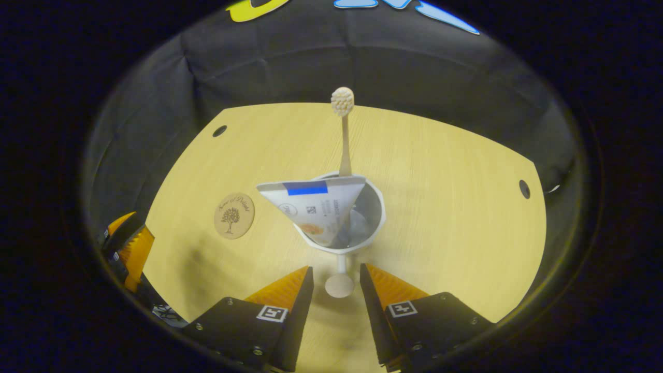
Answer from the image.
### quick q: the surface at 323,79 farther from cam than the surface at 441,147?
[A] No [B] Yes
B

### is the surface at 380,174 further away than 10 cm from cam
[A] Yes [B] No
A

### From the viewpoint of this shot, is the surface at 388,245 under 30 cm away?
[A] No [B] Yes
B

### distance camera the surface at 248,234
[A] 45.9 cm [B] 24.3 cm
B

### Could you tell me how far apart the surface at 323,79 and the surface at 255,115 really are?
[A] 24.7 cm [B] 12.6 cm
A

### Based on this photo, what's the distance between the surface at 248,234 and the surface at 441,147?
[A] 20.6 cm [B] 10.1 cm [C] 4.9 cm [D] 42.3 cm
D

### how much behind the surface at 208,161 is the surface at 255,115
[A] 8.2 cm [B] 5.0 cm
A

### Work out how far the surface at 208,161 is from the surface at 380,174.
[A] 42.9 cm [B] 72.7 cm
A

